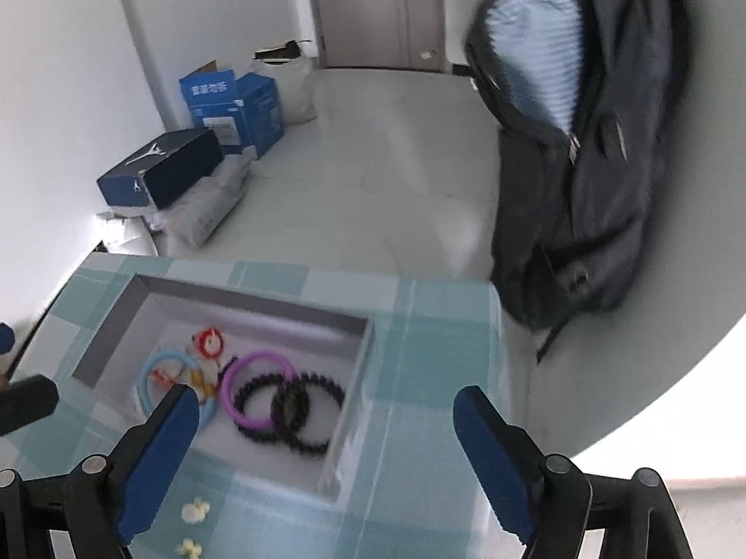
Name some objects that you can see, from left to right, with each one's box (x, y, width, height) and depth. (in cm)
- gray open box: [73, 275, 299, 225]; 26.2 cm
- blue cardboard box: [97, 129, 126, 87]; 87.5 cm
- light blue ring: [136, 350, 82, 79]; 22.6 cm
- white plastic bag: [146, 148, 108, 99]; 94.8 cm
- blue cardboard box: [180, 62, 104, 95]; 116.2 cm
- red hair tie: [194, 327, 30, 33]; 25.2 cm
- purple ring: [219, 350, 76, 80]; 23.2 cm
- black beaded bracelet: [233, 373, 77, 71]; 21.8 cm
- white plastic bag: [252, 56, 65, 69]; 129.9 cm
- black beaded bracelet: [271, 373, 74, 83]; 20.1 cm

